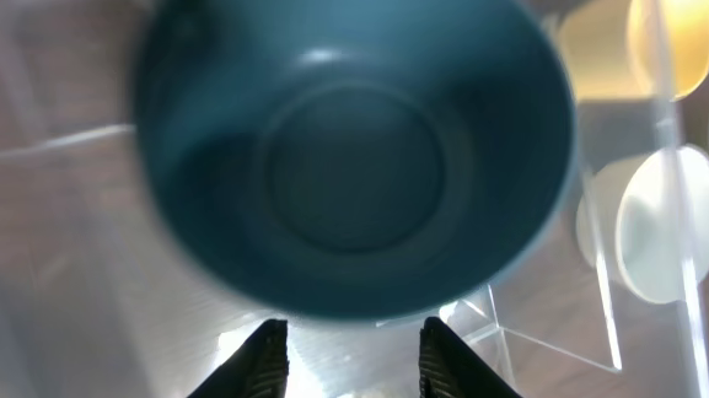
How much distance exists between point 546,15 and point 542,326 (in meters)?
0.245

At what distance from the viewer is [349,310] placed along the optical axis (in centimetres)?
16.0

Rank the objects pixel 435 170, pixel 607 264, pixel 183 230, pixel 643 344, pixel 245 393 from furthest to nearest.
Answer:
pixel 643 344 → pixel 607 264 → pixel 435 170 → pixel 183 230 → pixel 245 393

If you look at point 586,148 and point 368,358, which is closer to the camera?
point 368,358

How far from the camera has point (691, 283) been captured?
323 millimetres

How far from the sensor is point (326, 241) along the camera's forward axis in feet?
0.734

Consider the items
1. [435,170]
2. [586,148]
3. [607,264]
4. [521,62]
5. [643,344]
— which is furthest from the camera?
[643,344]

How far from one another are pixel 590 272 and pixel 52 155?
39.6 centimetres

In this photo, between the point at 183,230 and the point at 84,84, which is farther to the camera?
the point at 84,84

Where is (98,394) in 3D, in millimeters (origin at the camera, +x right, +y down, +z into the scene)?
(-143, 110, 217)

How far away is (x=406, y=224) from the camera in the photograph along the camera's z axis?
228 mm

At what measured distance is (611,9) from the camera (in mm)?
238

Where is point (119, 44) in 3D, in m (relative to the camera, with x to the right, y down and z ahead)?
(-0.125, -0.082, 0.206)

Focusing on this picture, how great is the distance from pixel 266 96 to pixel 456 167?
110 millimetres

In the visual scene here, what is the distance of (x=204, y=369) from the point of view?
0.237 meters

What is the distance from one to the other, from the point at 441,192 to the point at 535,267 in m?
0.149

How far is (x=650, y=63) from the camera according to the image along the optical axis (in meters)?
0.249

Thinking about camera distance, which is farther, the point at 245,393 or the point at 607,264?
the point at 607,264

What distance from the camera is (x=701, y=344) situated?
0.407m

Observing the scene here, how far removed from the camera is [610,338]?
1.183 feet

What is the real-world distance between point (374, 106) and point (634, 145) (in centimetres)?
25.0

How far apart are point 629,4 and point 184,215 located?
0.255 m

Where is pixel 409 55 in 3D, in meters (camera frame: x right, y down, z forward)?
(0.030, -0.079, 0.220)
